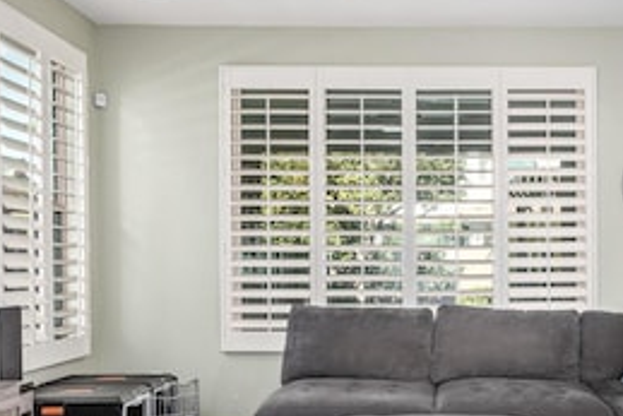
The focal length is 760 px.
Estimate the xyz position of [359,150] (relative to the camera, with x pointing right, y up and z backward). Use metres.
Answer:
(0.34, 0.37, -5.06)

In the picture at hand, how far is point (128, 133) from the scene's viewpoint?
17.5ft

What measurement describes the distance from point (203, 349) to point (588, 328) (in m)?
2.51

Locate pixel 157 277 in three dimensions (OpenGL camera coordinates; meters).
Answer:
(-0.99, -0.48, -5.23)

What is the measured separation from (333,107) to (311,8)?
65 centimetres

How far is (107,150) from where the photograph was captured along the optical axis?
209 inches

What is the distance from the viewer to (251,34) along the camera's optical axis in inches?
207

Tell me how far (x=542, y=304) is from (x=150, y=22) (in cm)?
318

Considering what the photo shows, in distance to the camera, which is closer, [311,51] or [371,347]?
[371,347]

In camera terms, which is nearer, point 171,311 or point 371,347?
point 371,347

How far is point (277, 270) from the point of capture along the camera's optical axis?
16.7 ft

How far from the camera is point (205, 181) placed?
17.1 ft

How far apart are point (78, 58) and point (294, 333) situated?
7.19 ft

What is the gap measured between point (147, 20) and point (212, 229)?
1.41 m

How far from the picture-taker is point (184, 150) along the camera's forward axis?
5248 millimetres

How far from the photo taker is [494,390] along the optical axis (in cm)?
373

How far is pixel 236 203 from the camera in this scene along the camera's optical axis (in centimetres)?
516

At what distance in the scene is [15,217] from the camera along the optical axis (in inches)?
167

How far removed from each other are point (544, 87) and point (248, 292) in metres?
2.39

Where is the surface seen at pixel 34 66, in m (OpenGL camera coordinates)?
(-1.47, 0.76, -4.51)
